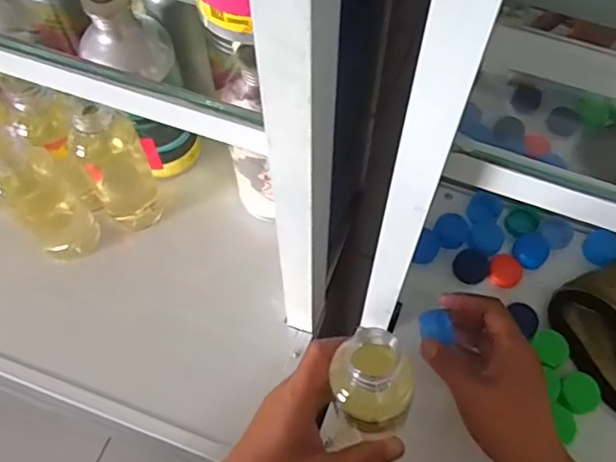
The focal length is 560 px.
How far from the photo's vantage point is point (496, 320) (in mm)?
404

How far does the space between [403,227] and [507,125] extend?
309 mm

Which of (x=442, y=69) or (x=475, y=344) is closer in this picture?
(x=442, y=69)

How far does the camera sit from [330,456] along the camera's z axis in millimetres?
347

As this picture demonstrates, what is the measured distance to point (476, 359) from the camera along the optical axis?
430 mm

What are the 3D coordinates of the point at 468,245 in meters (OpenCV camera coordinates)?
(0.152, 0.013, 0.518)

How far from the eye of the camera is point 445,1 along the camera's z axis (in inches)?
7.33

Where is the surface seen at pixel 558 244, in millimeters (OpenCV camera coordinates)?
(239, 12, 518)

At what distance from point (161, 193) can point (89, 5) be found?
0.188 meters

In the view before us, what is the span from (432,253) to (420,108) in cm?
29.0

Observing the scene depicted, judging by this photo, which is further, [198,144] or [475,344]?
[198,144]

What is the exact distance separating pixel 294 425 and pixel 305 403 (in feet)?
0.045

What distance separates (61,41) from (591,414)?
54.9cm

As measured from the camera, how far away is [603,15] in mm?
740

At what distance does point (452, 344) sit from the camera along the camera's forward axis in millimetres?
433

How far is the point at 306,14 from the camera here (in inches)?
7.31

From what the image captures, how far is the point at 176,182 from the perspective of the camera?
55.3 cm

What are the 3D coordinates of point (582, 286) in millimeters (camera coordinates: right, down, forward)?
(243, 48, 481)

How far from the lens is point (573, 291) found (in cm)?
47.5

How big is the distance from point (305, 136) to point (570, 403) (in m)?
0.341

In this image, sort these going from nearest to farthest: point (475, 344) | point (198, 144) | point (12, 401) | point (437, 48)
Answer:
point (437, 48)
point (475, 344)
point (198, 144)
point (12, 401)

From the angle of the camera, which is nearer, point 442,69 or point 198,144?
point 442,69

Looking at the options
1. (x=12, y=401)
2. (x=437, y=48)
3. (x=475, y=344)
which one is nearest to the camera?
(x=437, y=48)
